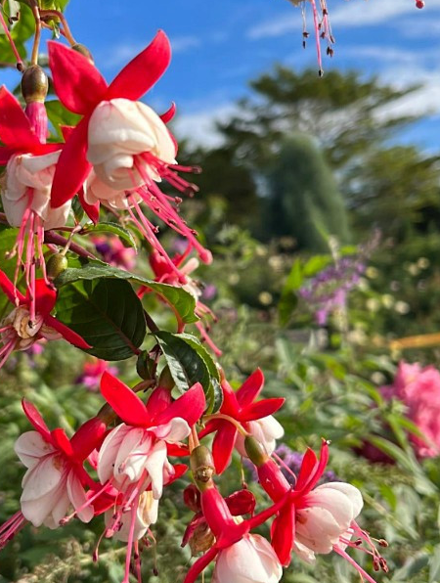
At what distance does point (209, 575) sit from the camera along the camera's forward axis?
1.86ft

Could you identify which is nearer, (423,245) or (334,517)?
(334,517)

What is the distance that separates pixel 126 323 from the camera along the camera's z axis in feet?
0.91

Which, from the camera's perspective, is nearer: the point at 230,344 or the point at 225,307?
the point at 230,344

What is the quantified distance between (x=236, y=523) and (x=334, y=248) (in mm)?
864

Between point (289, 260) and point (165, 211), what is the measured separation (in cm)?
308

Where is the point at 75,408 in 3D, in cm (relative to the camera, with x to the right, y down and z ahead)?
(-16, 13, 78)

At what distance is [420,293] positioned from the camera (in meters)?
4.92

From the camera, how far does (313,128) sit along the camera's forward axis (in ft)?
39.0

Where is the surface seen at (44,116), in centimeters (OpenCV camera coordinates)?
(-6, -6, 25)

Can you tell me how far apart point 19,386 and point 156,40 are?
76 cm

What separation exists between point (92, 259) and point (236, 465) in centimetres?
34

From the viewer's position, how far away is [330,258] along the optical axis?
102 cm

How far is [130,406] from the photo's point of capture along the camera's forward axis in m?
0.24

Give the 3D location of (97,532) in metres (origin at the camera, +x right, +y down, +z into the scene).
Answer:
(-0.11, 0.22, 0.62)

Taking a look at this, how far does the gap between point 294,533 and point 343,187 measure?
10.9m

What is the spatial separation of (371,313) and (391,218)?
806 centimetres

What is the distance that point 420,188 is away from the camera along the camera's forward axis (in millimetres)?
10476

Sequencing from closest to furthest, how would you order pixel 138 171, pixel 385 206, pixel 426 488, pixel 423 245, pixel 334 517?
pixel 138 171
pixel 334 517
pixel 426 488
pixel 423 245
pixel 385 206

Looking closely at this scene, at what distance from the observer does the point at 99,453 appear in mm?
251

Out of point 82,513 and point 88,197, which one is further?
point 82,513

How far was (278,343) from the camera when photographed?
0.78 metres

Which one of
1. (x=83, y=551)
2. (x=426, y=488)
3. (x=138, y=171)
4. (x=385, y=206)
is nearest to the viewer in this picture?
(x=138, y=171)
